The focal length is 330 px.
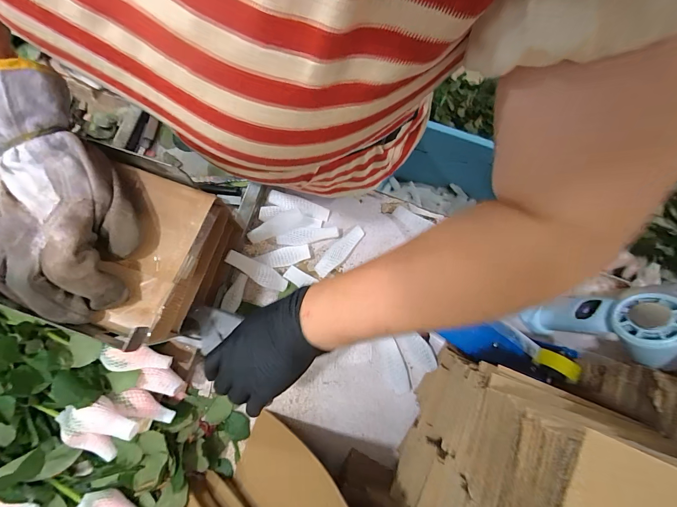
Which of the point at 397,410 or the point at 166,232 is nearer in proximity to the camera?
the point at 166,232

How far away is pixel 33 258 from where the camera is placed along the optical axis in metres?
0.249

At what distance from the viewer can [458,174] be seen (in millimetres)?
1343

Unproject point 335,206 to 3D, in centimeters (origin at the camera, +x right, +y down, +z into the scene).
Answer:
(-0.4, -7.0, 48.8)

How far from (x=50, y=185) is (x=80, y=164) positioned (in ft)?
0.092

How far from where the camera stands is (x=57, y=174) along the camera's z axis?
10.00 inches

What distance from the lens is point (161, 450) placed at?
0.409 meters

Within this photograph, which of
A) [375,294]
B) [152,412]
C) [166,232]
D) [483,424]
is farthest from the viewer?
[152,412]

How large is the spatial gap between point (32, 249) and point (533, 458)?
1.236 feet

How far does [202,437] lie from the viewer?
1.384 ft

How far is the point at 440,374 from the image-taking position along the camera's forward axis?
410 millimetres

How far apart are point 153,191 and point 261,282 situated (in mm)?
180

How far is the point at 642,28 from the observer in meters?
0.113

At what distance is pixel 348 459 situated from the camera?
0.426 metres

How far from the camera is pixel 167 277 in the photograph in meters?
0.296

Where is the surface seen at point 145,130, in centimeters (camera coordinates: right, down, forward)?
(-29.0, -18.4, 49.0)

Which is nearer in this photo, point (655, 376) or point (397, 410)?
point (655, 376)

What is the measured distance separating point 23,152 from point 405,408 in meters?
0.486

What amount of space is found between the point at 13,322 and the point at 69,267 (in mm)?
189

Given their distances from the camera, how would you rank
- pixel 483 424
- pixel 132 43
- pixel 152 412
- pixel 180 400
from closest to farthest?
pixel 132 43, pixel 483 424, pixel 152 412, pixel 180 400

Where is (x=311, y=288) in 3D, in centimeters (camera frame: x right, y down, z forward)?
(-2.3, 2.9, 27.3)

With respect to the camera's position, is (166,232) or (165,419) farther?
(165,419)

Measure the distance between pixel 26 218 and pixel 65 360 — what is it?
19.7cm
